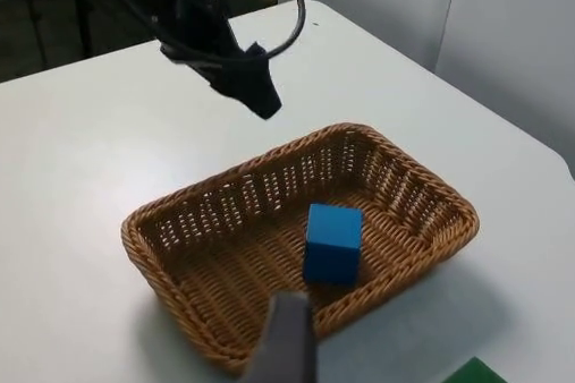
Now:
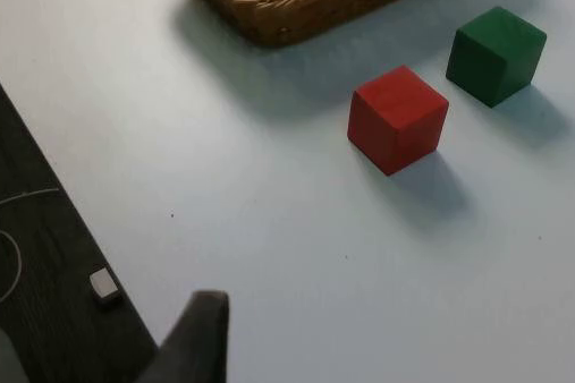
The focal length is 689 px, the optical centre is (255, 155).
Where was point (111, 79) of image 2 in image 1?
out of view
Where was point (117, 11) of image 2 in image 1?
[79, 325]
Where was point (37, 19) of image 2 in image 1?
out of view
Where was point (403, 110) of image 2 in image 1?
out of view
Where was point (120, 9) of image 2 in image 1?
[82, 322]
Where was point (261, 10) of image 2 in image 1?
[232, 367]
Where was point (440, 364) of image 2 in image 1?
out of view
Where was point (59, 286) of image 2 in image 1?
out of view
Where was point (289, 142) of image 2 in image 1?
out of view
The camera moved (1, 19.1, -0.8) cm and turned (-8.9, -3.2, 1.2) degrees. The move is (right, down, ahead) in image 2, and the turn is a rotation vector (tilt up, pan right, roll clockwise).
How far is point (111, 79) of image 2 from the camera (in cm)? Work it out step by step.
In image 1: out of view, so can't triangulate
Estimated depth ≈ 58.5 cm
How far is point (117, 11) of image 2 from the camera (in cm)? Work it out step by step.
In image 1: (79, 325)
Lens distortion: small
With the camera's turn undone = (79, 325) rotated by (8.9, 3.2, -1.2) degrees = (126, 216)
Parallax in y = 216 − 11 = 205 px
Pixels from centre = 216 − 155 = 61 px
Depth = (focal length × move down − pixels from centre × move ahead) / parallax = (689 × 19.1 − 61 × (-0.8)) / 205 = (13159.9 − (-48.8)) / 205 = 13208.7 / 205 = 64.4 cm
